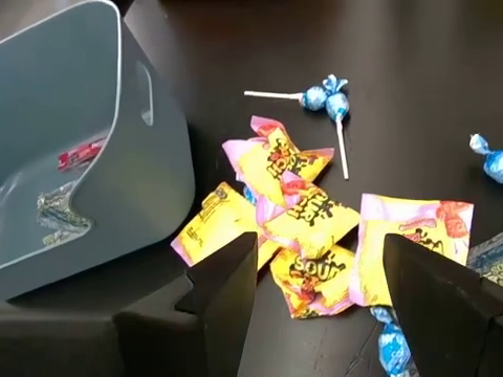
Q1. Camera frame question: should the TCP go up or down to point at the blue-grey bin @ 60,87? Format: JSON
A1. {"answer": "up"}

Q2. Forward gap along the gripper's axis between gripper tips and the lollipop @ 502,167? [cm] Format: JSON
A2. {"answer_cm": 12.1}

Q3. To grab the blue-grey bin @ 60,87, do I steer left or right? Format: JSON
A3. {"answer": "left"}

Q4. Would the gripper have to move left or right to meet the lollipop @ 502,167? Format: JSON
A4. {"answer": "right"}

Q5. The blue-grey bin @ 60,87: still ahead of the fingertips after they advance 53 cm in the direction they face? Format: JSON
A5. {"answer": false}

